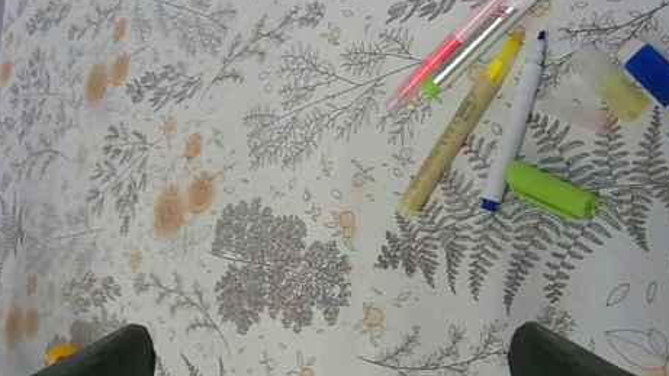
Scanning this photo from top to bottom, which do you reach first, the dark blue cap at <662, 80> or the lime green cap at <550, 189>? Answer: the dark blue cap
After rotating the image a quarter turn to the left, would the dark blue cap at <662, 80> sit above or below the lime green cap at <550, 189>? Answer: above
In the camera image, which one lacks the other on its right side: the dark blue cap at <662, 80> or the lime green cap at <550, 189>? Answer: the dark blue cap
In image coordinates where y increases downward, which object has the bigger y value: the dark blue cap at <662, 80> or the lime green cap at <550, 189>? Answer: the lime green cap
